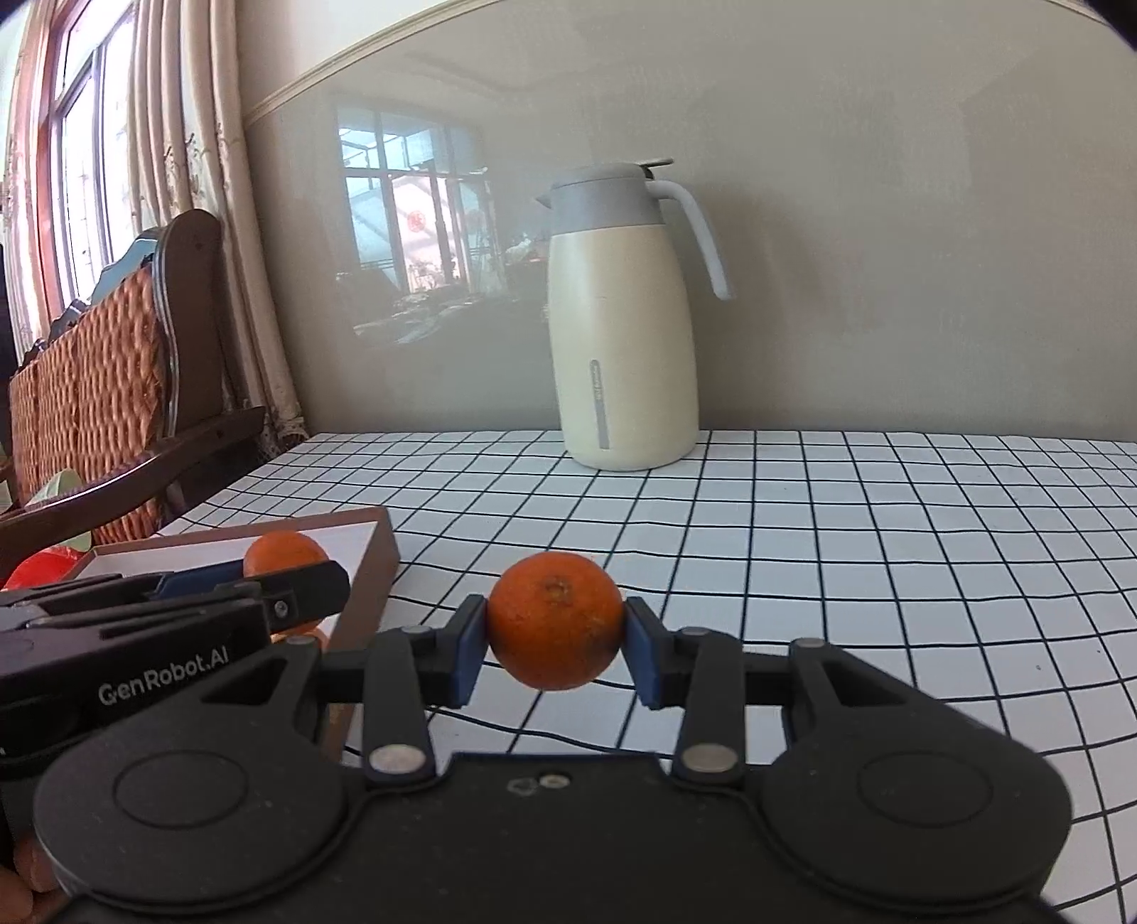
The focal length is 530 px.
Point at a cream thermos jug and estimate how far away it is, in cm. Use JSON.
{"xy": [617, 296], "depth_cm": 41.2}
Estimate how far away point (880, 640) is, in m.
0.233
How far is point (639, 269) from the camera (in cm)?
40.5
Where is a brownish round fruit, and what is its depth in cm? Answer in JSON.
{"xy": [554, 614], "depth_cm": 12.4}
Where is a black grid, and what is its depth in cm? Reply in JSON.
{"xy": [973, 566], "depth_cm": 26.3}
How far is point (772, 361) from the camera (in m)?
0.509
